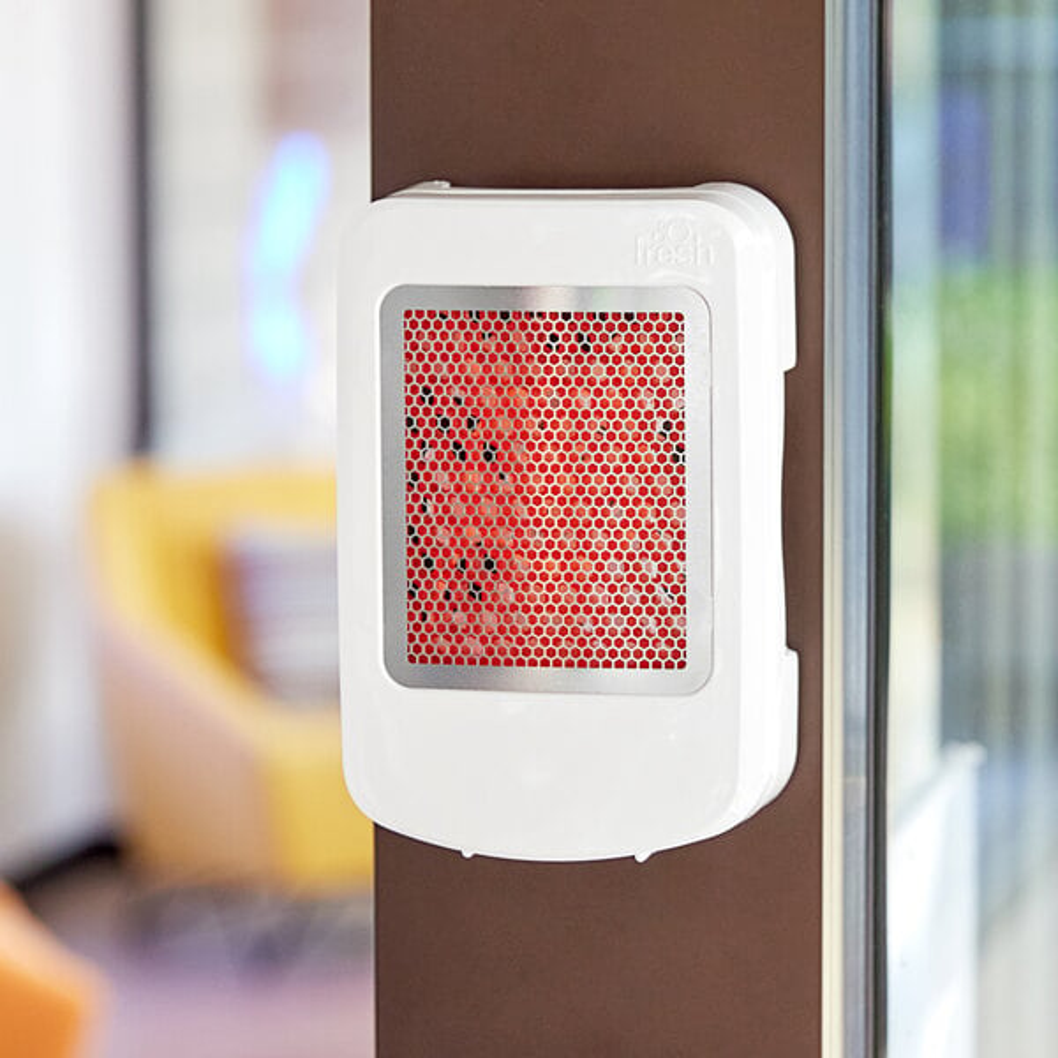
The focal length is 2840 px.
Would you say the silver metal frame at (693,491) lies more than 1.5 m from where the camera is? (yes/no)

no

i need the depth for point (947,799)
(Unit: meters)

Around 0.688 m.

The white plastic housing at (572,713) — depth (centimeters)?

61.8 cm or so.

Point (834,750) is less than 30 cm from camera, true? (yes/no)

no

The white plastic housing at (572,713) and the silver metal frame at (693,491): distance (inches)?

Around 2.2 in.

